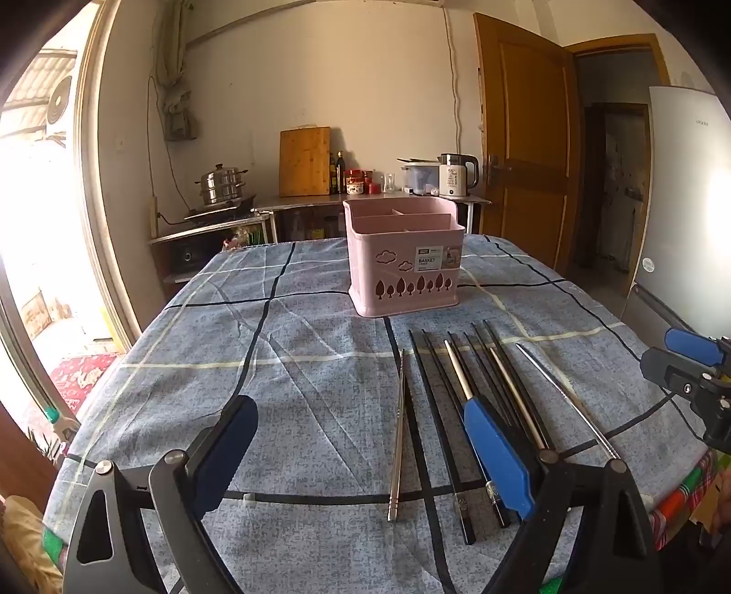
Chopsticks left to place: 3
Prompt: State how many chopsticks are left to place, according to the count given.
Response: 3 chopsticks

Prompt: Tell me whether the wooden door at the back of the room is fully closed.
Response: No, it's open.

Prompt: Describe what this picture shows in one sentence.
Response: Robot grippers reach over a cloth-covered table holding a pink plastic basket and a row of chopsticks, with a kitchen counter, a wooden door and a fridge in the background.

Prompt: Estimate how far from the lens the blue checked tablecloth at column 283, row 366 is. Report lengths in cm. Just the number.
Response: 28.5

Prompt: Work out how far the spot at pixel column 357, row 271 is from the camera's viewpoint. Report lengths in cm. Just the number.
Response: 35.6

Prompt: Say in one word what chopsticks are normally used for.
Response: Eating

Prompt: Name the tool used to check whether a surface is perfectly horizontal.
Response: A spirit level

